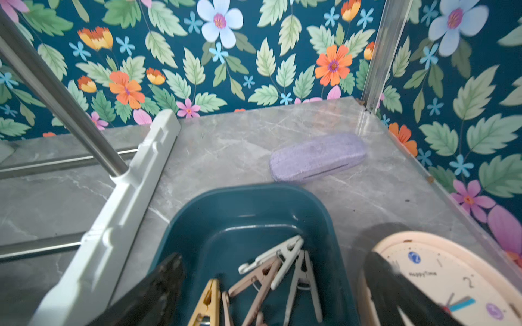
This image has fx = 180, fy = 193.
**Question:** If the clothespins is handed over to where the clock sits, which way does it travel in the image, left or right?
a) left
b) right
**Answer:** b)

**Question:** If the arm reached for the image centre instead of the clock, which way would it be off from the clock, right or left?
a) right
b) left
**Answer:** b)

